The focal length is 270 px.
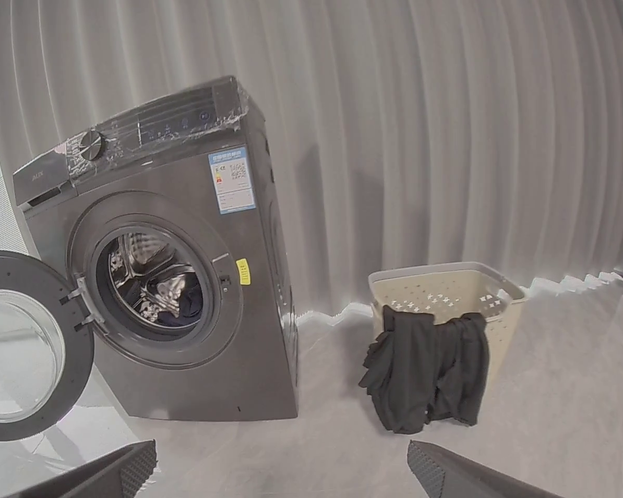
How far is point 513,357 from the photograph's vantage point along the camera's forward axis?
82.2cm

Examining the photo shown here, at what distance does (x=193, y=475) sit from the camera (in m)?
0.498

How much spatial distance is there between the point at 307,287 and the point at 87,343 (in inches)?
34.61

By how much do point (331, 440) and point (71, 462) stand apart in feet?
2.787

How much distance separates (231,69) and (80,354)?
39.51 inches

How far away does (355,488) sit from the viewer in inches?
18.53

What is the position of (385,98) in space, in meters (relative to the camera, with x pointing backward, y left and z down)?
(-0.929, -0.269, -0.538)

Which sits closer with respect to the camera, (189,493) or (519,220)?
(189,493)

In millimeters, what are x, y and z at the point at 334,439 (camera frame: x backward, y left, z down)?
(-609, -76, 502)

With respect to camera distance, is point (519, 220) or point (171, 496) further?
point (519, 220)

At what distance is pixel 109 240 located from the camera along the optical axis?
49.2 centimetres

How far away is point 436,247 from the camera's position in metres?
1.111

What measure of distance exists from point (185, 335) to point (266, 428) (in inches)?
14.51

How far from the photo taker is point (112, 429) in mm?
618

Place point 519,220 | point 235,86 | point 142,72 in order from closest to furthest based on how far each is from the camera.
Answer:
point 235,86, point 142,72, point 519,220

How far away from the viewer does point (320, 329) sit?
3.712 feet

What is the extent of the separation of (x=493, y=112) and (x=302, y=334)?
1.224 m

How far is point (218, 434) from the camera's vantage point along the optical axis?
2.084 feet

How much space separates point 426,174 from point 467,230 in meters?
0.310

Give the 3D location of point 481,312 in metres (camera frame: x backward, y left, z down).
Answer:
(-0.756, -0.528, 0.171)

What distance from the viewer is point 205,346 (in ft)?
1.912

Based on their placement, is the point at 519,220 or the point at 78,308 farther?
the point at 519,220

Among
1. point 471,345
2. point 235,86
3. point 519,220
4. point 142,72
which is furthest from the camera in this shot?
point 519,220
